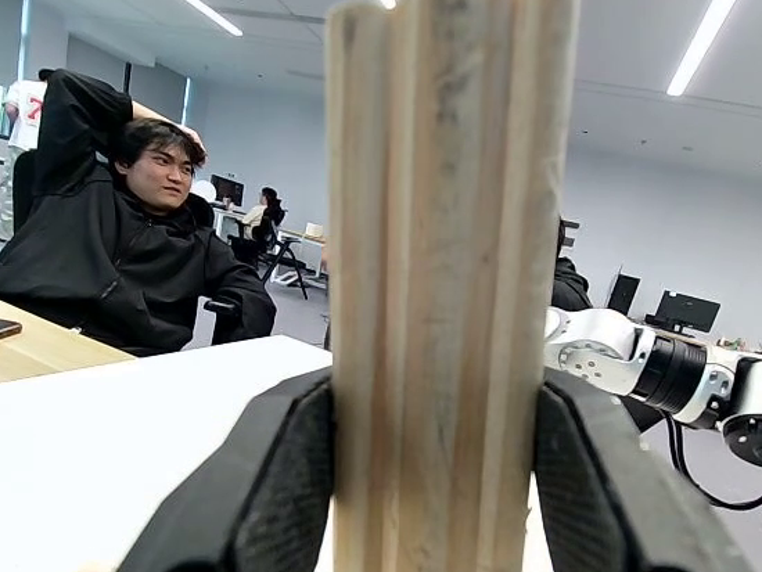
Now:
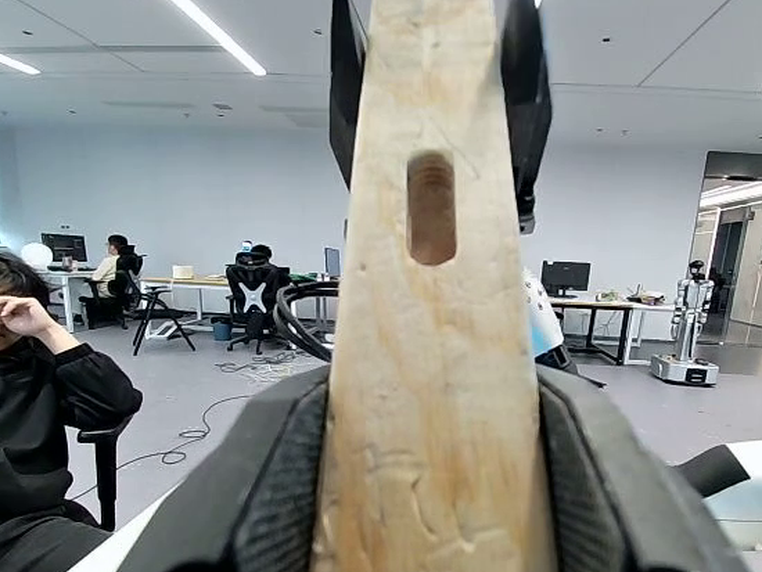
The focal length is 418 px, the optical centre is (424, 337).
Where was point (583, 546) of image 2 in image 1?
on the gripper
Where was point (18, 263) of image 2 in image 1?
[197, 150]
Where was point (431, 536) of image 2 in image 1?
moved
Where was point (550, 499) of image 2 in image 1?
on the gripper
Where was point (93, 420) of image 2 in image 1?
[220, 293]
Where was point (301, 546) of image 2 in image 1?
on the gripper
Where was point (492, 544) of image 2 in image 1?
moved
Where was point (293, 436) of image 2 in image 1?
on the gripper
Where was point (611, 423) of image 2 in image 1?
on the gripper
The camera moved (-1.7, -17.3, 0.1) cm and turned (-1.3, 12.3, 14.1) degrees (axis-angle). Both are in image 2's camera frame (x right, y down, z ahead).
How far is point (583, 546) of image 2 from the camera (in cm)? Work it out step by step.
Same point in image 1: it moves with the camera, so can't triangulate
Depth by eye ~ 6.1 cm
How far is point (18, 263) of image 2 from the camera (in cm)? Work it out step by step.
Same point in image 1: (197, 150)
Lens distortion: small
Without the rotation = (197, 150) rotated by (1.3, -12.3, -14.1) degrees = (10, 189)
Shift in y = 189 - 263 = -74 px
Pixels from centre = 189 - 337 = -148 px
Depth = (focal length * move down - pixels from centre * move ahead) / shift = (418 * (-17.3) - (-148) * 0.1) / (-74) = (-7231.4 - (-14.8)) / (-74) = -7216.6 / (-74) = 97.5 cm
